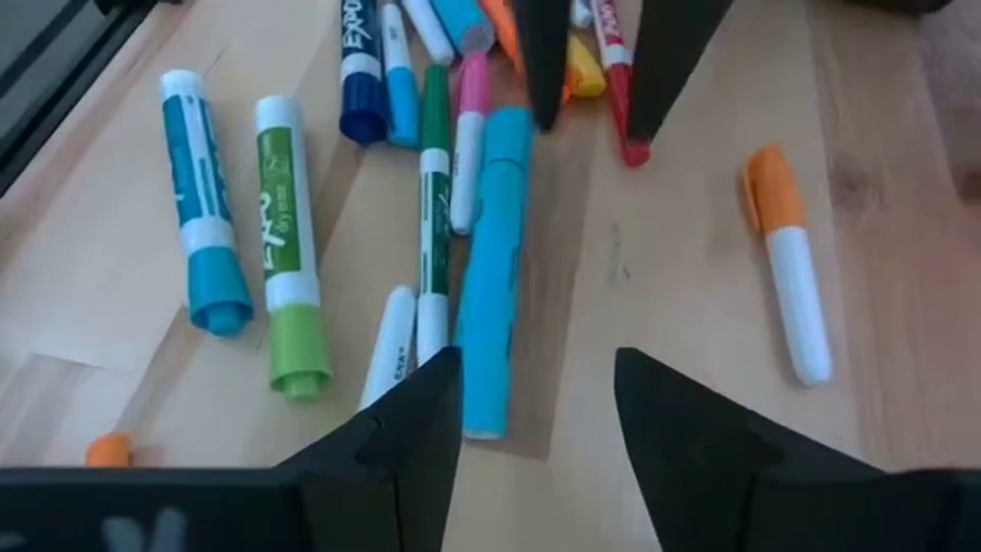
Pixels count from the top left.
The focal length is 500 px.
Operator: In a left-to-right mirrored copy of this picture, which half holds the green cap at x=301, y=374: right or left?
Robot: Right.
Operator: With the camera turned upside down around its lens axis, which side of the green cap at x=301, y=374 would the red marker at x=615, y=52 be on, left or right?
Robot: Left.
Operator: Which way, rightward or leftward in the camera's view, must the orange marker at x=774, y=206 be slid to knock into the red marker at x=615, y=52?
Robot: Leftward.
